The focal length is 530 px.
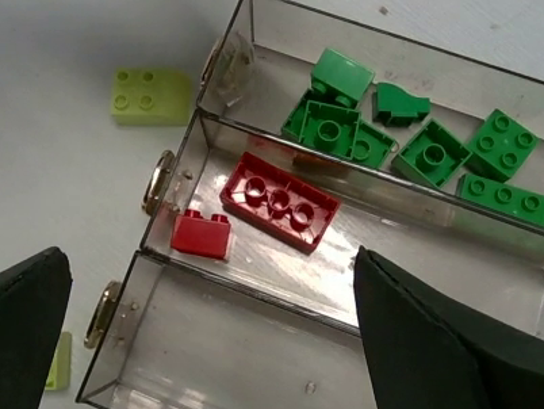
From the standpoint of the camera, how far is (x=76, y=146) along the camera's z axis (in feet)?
1.11

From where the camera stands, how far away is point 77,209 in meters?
0.33

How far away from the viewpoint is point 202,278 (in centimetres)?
32.1

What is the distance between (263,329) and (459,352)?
0.24 m

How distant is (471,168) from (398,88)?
6.7cm

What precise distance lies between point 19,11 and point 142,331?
23.7cm

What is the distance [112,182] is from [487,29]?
26.7 cm

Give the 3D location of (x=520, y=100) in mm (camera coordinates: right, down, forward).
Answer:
(143, -60, 314)

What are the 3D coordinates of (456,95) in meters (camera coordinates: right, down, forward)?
(0.113, -0.067, 0.332)

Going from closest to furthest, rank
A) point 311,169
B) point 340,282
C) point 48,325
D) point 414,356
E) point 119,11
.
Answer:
point 414,356, point 48,325, point 311,169, point 340,282, point 119,11

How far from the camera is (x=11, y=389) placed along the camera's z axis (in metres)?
0.11

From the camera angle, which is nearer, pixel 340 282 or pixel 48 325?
pixel 48 325

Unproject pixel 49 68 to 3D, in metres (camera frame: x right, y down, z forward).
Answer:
(-0.151, -0.093, 0.349)

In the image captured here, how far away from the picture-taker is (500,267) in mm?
330

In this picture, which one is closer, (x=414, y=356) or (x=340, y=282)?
(x=414, y=356)

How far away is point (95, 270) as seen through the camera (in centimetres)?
32.3

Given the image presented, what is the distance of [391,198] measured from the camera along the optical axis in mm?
308

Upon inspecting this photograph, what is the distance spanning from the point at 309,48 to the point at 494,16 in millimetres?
130

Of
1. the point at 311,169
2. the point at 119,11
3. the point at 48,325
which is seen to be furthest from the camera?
the point at 119,11

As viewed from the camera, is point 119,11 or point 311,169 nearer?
point 311,169

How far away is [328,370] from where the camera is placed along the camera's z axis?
315mm

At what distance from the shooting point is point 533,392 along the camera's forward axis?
0.07 metres

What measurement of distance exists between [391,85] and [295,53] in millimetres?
66
